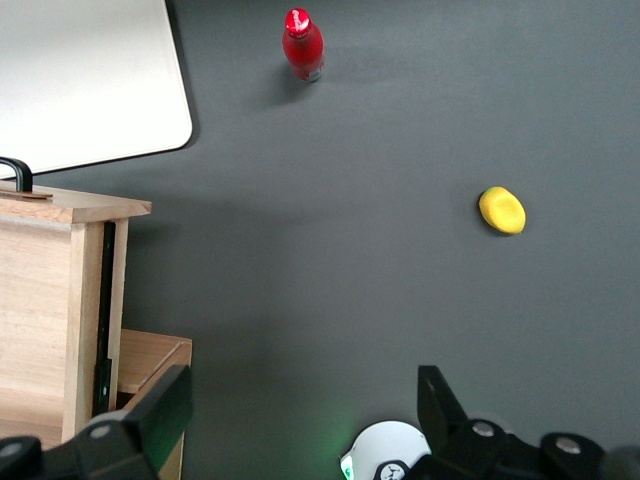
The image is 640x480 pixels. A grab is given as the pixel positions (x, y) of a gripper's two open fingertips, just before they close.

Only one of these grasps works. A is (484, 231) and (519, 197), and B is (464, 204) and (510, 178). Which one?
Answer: A

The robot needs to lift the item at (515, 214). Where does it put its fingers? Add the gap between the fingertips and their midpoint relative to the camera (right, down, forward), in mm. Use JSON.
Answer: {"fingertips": [[482, 230], [518, 194]], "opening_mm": 80, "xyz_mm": [283, -45, 620]}

